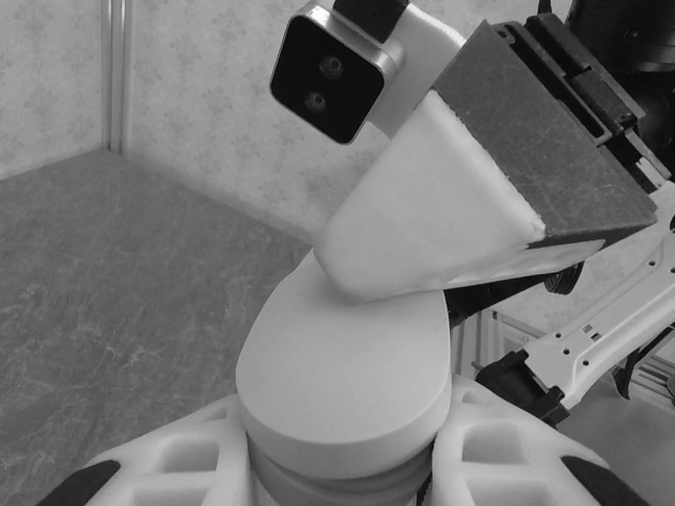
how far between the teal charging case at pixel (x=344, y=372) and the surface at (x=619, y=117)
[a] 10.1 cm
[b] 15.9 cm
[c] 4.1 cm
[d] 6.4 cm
a
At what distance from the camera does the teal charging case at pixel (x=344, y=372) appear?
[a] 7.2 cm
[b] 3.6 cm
a
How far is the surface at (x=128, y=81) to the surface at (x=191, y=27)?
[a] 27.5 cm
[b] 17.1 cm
b
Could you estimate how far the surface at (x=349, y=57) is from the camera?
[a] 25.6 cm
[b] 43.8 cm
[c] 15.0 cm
c
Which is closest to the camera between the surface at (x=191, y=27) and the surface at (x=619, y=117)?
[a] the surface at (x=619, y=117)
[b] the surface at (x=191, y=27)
a
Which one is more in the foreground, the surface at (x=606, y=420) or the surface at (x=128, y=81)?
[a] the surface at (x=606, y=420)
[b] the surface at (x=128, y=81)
a
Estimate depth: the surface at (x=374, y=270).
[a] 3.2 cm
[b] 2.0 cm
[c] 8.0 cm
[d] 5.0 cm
c
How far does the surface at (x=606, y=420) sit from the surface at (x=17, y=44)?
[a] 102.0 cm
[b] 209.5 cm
a
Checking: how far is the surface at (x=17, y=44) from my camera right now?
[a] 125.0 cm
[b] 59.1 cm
b
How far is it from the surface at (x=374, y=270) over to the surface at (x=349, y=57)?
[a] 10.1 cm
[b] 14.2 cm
a
